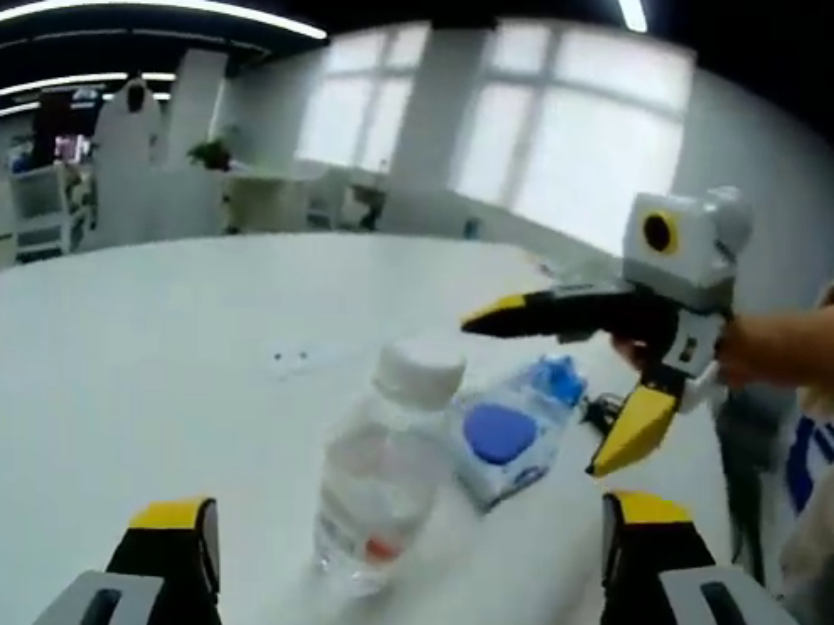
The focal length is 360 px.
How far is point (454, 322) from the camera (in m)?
0.664
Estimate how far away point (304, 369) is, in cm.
41.2
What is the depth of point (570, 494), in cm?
32.6
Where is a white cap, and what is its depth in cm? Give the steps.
Position in the image: (420, 371)
Edge pixels: (378, 359), (459, 382)
Span in the image = sqrt((459 - 378)**2 + (382 - 359)**2) = 84 px
Actual span ~ 3.1 cm
Distance from the camera = focal length * actual span / span in the image = 360 * 3.1 / 84 = 13.3 cm
